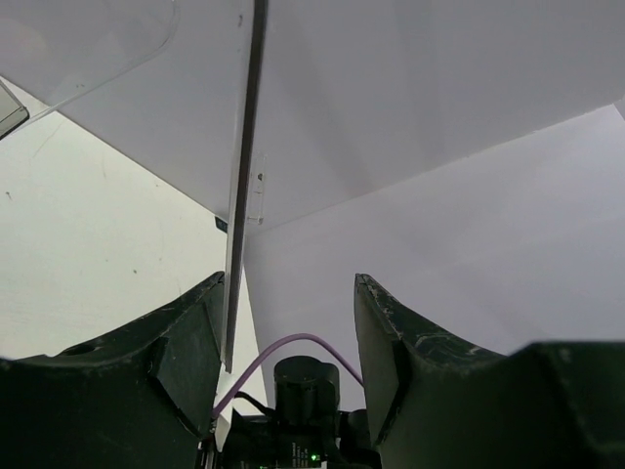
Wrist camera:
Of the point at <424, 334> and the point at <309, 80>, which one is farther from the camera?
The point at <309, 80>
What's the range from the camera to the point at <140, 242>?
Roughly 63.9 centimetres
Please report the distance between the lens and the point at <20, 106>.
Roughly 31.7 centimetres
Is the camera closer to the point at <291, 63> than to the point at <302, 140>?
Yes
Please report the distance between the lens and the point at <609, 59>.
Roughly 72.5 centimetres
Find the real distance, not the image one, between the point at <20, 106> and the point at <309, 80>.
Roughly 42.2 centimetres
